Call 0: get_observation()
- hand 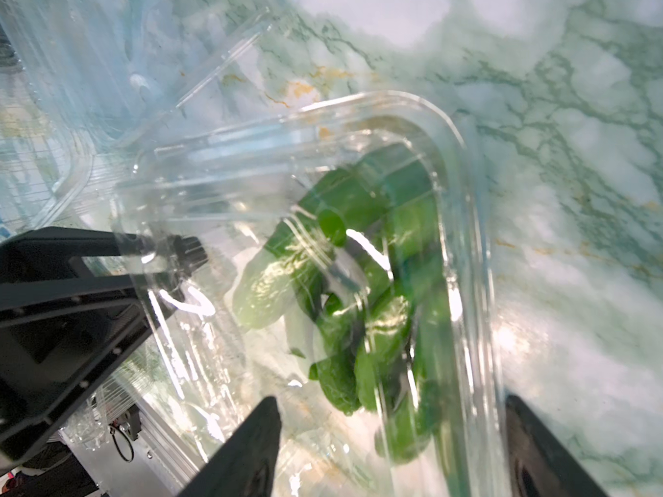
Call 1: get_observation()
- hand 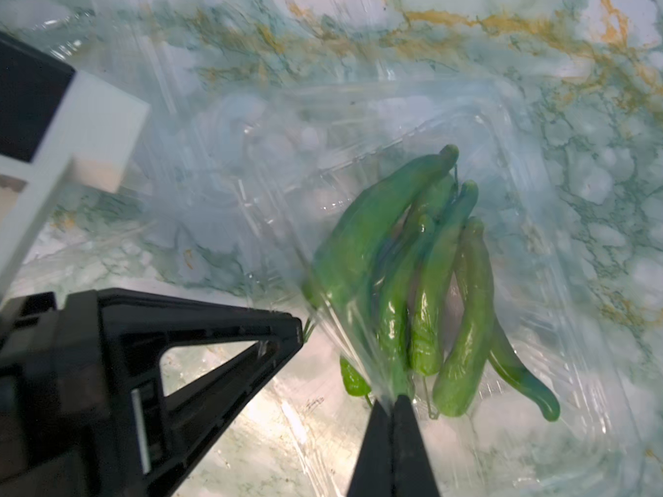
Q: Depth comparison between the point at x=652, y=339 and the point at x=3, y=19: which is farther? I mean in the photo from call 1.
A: The point at x=3, y=19.
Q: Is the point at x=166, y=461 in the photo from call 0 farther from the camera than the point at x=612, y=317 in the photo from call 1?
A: Yes.
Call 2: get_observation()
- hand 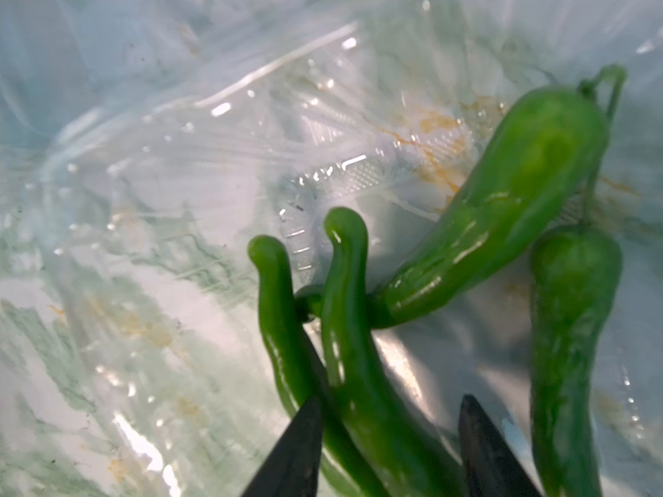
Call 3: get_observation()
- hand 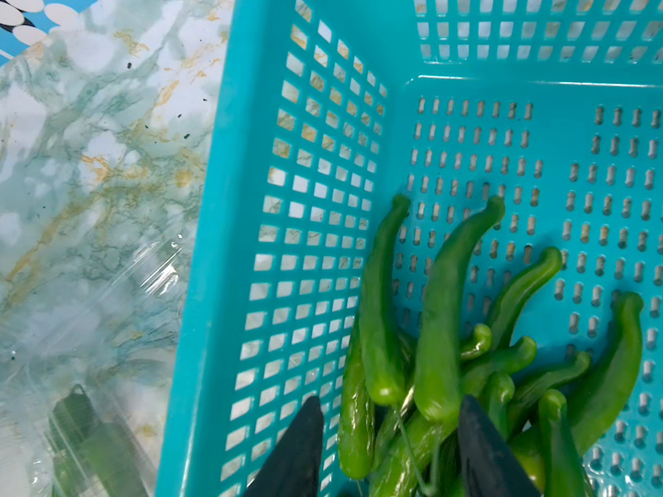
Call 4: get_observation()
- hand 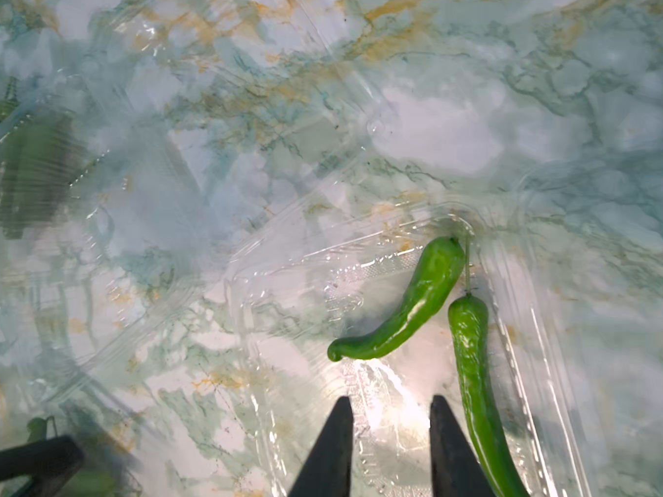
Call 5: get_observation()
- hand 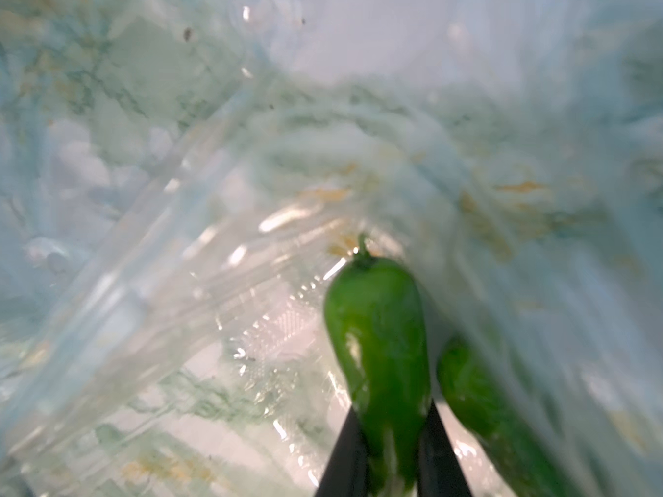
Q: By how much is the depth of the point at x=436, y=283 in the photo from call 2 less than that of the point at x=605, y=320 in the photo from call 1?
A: 101 mm.
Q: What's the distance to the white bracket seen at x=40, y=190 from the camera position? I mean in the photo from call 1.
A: 109 mm.
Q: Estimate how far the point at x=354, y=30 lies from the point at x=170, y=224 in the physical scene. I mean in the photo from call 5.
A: 85 mm.
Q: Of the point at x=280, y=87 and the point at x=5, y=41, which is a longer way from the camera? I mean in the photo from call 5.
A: The point at x=5, y=41.
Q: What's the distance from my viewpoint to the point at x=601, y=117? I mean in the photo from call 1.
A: 178 mm.
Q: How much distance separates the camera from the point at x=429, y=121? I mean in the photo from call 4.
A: 175 mm.
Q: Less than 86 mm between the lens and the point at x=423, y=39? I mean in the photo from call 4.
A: No.
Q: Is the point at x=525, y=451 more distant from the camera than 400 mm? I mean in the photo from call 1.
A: No.
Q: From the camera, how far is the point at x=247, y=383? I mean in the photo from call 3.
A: 145 mm.
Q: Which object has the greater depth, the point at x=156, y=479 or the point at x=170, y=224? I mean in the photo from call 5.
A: The point at x=156, y=479.
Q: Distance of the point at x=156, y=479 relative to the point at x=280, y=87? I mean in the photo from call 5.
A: 184 mm.
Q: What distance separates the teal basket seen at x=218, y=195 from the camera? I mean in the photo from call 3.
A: 120 mm.
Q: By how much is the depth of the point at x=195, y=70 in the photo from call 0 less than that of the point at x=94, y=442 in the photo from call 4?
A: 149 mm.
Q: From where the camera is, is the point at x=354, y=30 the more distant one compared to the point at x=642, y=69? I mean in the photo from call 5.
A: Yes.
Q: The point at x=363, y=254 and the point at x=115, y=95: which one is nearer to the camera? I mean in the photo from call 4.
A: The point at x=363, y=254.
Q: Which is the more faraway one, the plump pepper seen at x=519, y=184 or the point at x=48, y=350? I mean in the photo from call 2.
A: The point at x=48, y=350.
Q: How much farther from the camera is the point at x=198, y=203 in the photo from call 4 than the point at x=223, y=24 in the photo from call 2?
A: 146 mm.
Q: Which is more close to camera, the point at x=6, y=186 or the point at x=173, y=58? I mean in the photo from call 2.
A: The point at x=173, y=58.
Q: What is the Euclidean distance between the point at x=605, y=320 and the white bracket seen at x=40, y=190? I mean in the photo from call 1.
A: 267 mm.
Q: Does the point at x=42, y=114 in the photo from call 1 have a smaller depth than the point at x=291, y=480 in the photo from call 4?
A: No.
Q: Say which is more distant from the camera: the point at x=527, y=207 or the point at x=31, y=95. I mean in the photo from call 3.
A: The point at x=31, y=95.
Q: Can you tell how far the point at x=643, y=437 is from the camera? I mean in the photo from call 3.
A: 146 mm.
